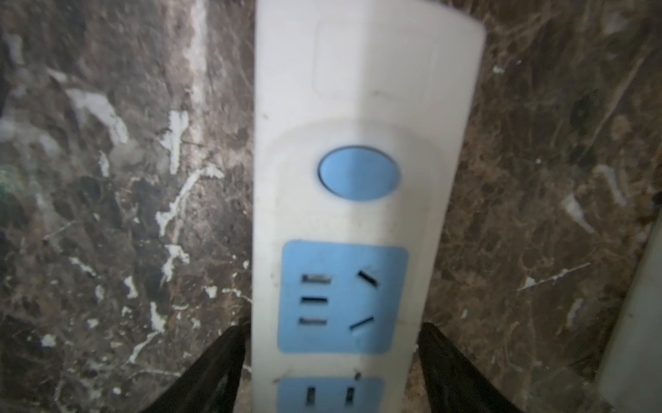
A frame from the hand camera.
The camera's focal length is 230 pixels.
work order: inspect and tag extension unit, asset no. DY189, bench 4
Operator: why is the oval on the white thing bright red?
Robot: it's not red, it's blue
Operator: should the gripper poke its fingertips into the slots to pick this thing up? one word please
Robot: no
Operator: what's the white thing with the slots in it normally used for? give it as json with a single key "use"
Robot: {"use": "plugging in several electrical devices"}
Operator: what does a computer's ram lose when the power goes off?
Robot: it loses whatever data was stored in it, since ram is normally volatile.
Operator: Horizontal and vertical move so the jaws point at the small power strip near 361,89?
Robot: Right by 0.3 in, up by 3.4 in.
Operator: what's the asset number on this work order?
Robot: the asset number is DY189.
